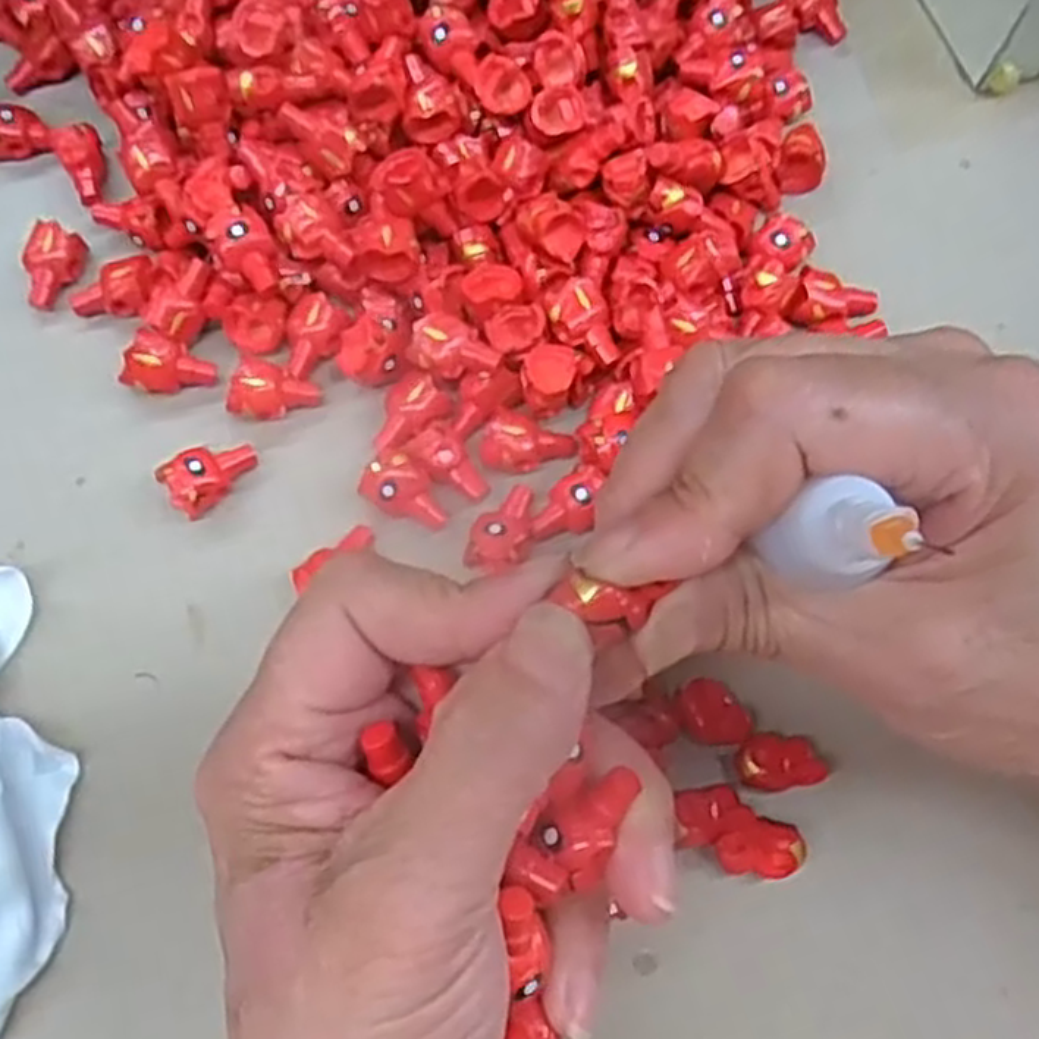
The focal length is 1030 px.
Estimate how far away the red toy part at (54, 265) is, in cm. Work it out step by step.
Opposite edges: (50, 219), (50, 310)
Real size ~ 2.7 cm
Size in the image = 310 - 219 = 91 px
Depth = focal length * real size / size in the image = 1030 * 2.7 / 91 = 30.6 cm
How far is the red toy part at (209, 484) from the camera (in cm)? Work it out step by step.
Opposite edges: (174, 507), (250, 445)
Real size ~ 2.7 cm
Size in the image = sqrt((250 - 174)**2 + (507 - 445)**2) = 98 px
Depth = focal length * real size / size in the image = 1030 * 2.7 / 98 = 28.4 cm
